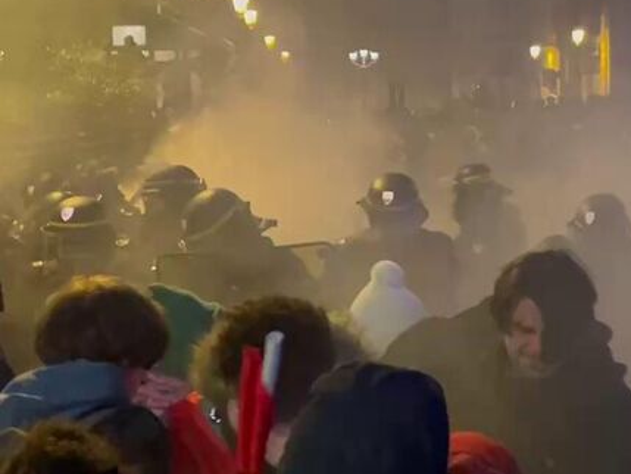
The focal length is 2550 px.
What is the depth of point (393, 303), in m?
7.577
